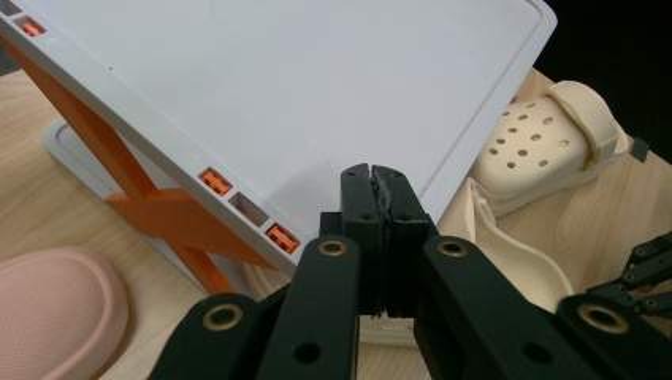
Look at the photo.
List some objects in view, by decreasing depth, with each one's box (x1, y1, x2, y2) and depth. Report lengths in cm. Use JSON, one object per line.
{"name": "cream clog", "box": [469, 81, 629, 217], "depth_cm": 30.7}
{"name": "pink slipper", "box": [0, 247, 128, 380], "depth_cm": 19.1}

